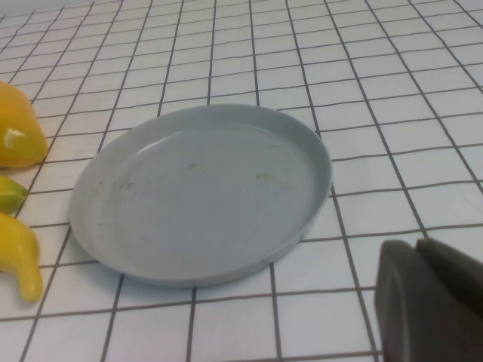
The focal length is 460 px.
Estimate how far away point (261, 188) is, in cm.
36.1
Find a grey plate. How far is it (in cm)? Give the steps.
Pixel: (205, 192)
Opposite edges: (73, 228), (330, 164)
Span in pixels = sqrt((330 - 73)^2 + (228 - 164)^2) = 265 px
True span: about 19.7 cm
Distance from the camera = focal length * true span / span in pixels = 460 * 19.7 / 265 = 34.2 cm
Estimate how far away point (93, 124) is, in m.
0.484
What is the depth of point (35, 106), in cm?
53.0
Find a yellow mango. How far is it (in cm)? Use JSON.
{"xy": [24, 147], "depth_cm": 41.8}
